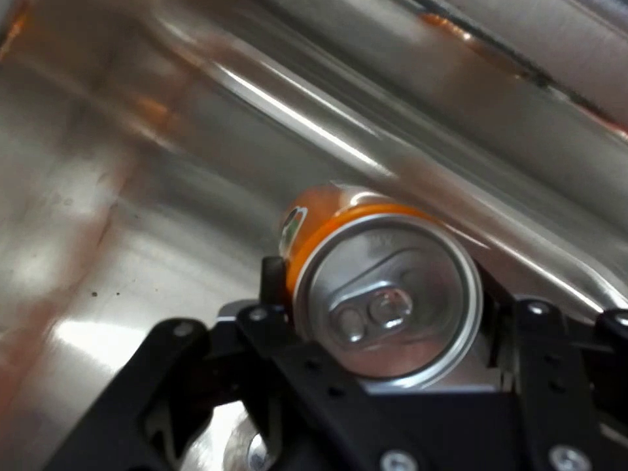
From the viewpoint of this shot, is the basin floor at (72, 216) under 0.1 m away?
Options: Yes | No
No
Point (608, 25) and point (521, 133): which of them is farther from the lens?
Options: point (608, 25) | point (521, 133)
point (521, 133)
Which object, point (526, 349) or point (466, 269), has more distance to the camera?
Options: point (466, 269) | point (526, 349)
point (466, 269)
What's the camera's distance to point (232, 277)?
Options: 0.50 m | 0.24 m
0.24 m
